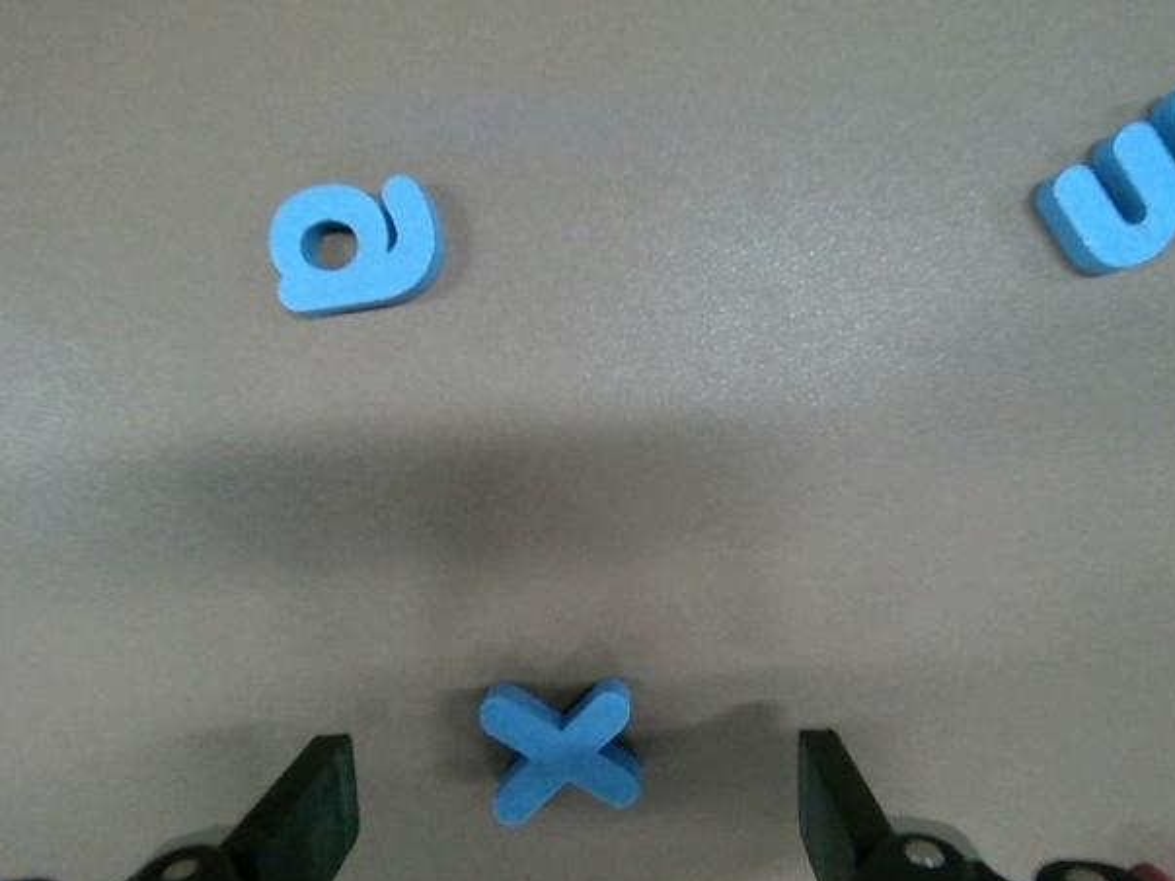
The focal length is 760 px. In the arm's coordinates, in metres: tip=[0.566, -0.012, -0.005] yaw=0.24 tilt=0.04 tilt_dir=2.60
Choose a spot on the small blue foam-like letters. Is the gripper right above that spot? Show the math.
Small blue foam-like letters: pixel (562, 749)
Where the gripper would land: (577, 745)
Gap right in the image ≈ -0.002 m
Gap up in the image ≈ 0.003 m
Image right, in the arm's axes = (cos(yaw), sin(yaw)) = (cos(0.24), sin(0.24)) = (0.971, 0.238)
Image up, in the arm's axes = (-sin(yaw), cos(yaw)) = (-0.238, 0.971)
Move = gap right * image right + gap up * image up = -0.002 * (0.971, 0.238) + 0.003 * (-0.238, 0.971) = (-0.003, 0.002) m
Target = tip + move = (0.566, -0.012) + (-0.003, 0.002) = (0.563, -0.010) m
Length of the move = sqrt((-0.003)^2 + 0.002^2) = 0.004 m
Lined up (within 0.02 m)? 0.004 < 0.02, so yes
